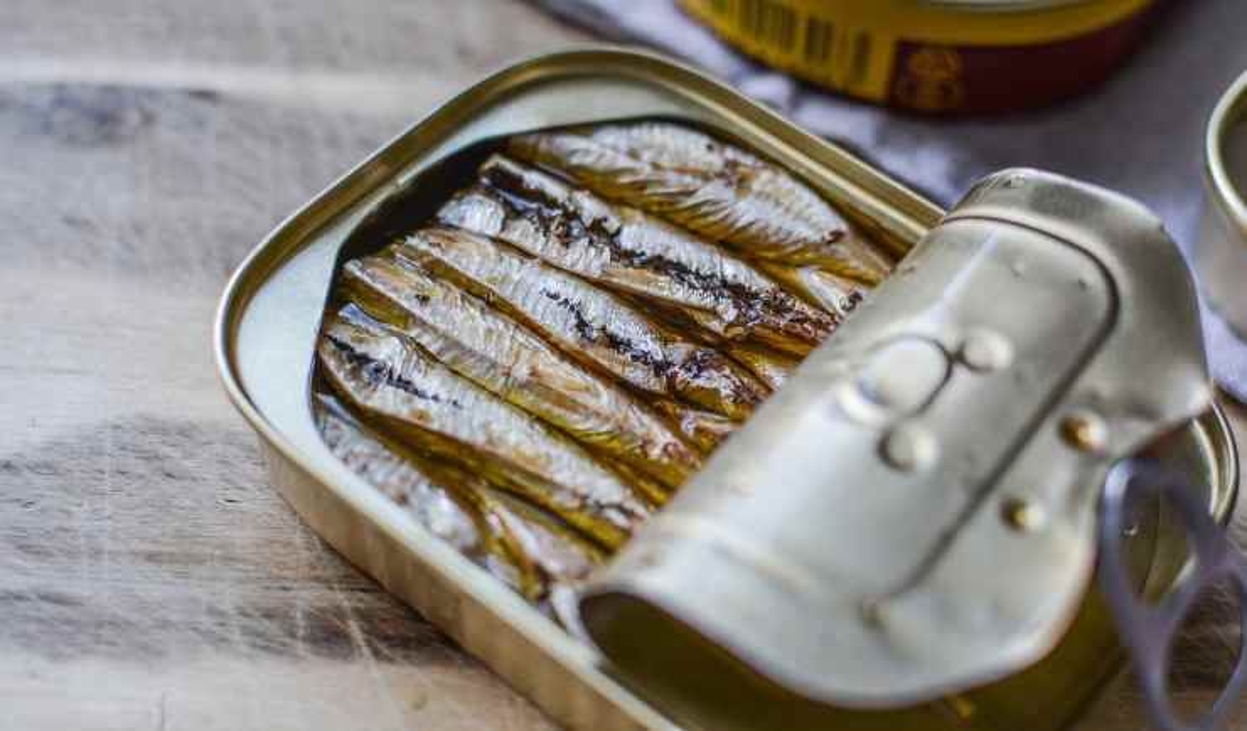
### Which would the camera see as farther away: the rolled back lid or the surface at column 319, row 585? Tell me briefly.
The surface at column 319, row 585 is deeper.

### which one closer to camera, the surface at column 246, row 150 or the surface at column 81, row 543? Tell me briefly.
The surface at column 81, row 543, I think.

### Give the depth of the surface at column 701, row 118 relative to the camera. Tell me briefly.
About 24.3 cm.

